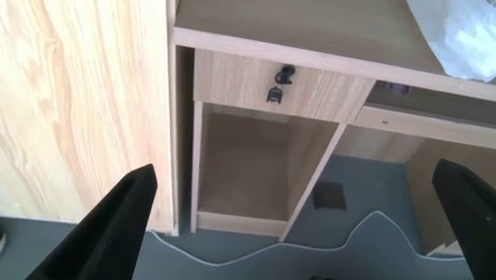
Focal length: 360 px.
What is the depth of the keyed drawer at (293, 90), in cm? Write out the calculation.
Physical size: about 29.3 cm
Edge pixels: (195, 74), (364, 102)
Size in pixels = sqrt((364 - 195)^2 + (102 - 74)^2) = 171 px
Distance from the camera = focal length * physical size / size in pixels = 360 * 29.3 / 171 = 61.7 cm
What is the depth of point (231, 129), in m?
1.167
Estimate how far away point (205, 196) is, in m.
1.019
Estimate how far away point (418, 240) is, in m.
1.224
